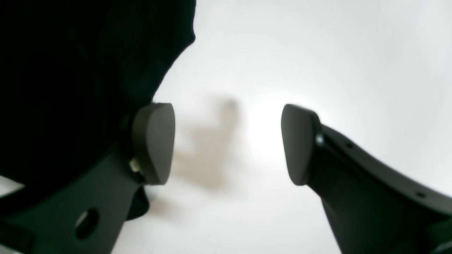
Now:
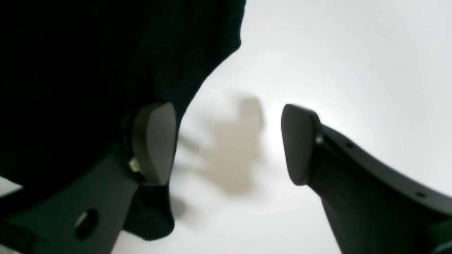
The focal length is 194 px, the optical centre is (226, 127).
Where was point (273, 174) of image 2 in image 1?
[245, 166]
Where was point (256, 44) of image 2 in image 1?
[220, 46]
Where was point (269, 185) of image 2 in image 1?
[243, 177]
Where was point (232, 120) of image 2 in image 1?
[203, 118]
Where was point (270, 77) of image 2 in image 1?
[235, 76]
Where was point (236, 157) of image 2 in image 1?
[210, 153]
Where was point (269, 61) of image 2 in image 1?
[233, 61]
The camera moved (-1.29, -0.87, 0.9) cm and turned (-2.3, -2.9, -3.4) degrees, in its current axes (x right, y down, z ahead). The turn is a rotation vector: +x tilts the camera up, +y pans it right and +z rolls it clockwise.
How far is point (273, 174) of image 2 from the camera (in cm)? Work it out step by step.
Same point in image 1: (245, 166)
Lens distortion: small
Corrected for the turn = (245, 166) rotated by (2.3, 2.9, 3.4) degrees = (253, 160)
Disparity in x = 253 - 273 = -20 px
Pixels from centre = 253 - 226 = 27 px
Depth = (focal length * move right - pixels from centre * move ahead) / disparity = (194 * (-1.29) - 27 * 0.9) / (-20) = (-250.26 - 24.3) / (-20) = -274.56 / (-20) = 13.7 cm
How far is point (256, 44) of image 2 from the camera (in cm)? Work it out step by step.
Same point in image 1: (220, 46)
Lens distortion: small
Corrected for the turn = (220, 46) rotated by (2.3, 2.9, 3.4) degrees = (235, 37)
Disparity in x = 235 - 256 = -21 px
Pixels from centre = 235 - 226 = 9 px
Depth = (focal length * move right - pixels from centre * move ahead) / disparity = (194 * (-1.29) - 9 * 0.9) / (-21) = (-250.26 - 8.1) / (-21) = -258.36 / (-21) = 12.3 cm
